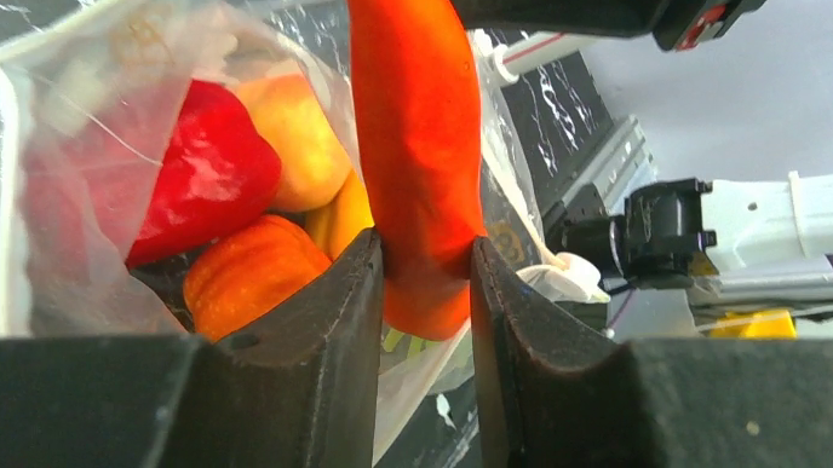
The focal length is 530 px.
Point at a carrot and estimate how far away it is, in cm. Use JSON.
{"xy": [413, 68], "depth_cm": 9.4}
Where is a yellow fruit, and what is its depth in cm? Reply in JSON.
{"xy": [335, 223], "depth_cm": 26.3}
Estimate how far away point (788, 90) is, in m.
0.613
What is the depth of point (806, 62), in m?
0.589
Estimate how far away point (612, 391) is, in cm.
3.9
